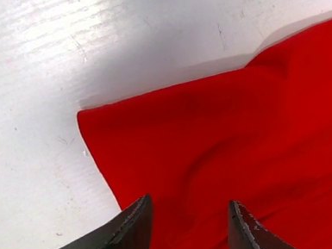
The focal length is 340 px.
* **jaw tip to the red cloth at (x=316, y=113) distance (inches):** 4.8
